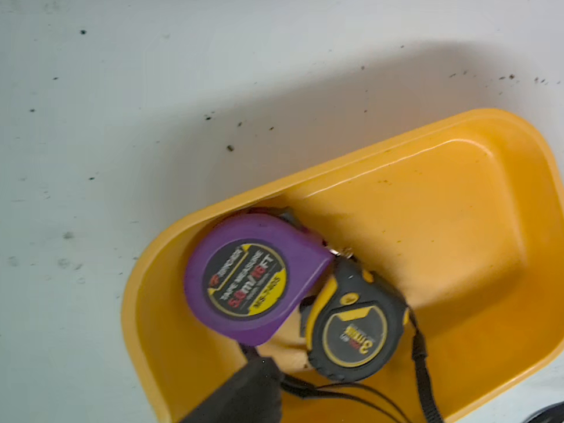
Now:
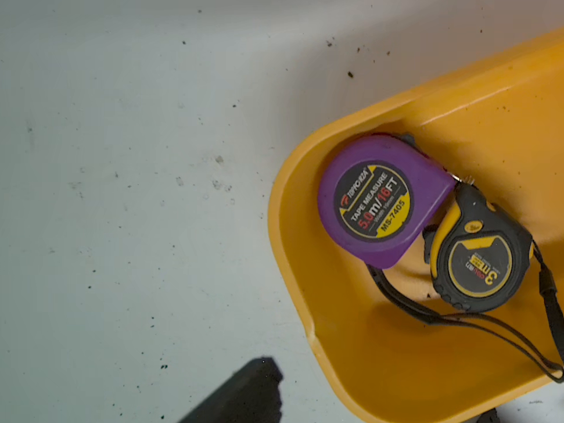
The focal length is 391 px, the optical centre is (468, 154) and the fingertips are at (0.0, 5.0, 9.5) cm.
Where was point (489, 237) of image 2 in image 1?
[364, 308]
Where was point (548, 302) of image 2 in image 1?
[418, 366]
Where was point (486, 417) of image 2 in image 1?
out of view
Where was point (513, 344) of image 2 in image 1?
[383, 411]
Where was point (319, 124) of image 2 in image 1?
[190, 208]
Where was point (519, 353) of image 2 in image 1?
[388, 419]
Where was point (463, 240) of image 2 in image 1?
[339, 313]
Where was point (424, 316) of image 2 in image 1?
[298, 390]
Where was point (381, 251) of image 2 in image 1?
[253, 329]
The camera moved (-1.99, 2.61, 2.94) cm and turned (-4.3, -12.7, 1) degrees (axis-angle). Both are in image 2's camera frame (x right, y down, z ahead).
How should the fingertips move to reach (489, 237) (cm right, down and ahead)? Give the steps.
Match in image 1: (364, 308)
Lens distortion: small, but non-square pixels can throw off triangulation
Depth by eye ≈ 23.1 cm
Right of the camera ≈ 1.2 cm
Down from the camera ≈ 4.6 cm
From the fingertips = (right, down, depth) - fingertips = (1.2, 4.6, 23.1) - (0.0, 5.0, 9.5) = (1.2, -0.4, 13.6) cm
Between the fingers? no
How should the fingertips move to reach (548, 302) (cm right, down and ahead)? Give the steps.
Match in image 1: (418, 366)
Lens distortion: small
Corrected for the turn = (418, 366) rotated by (4.3, 12.7, -1) degrees = (509, 329)
Parallax in x = 509 - 548 = -39 px
Pixels from centre = 509 - 468 = 41 px
Depth = (focal length · move right - pixels from centre · move ahead) / parallax = (391 · (-1.99) - 41 · 2.94) / (-39) = (-778.09 - 120.54) / (-39) = -898.63 / (-39) = 23.0 cm
Right of the camera ≈ 4.7 cm
Down from the camera ≈ 8.2 cm
From the fingertips = (right, down, depth) - fingertips = (4.7, 8.2, 23.0) - (0.0, 5.0, 9.5) = (4.7, 3.2, 13.5) cm
Between the fingers? no
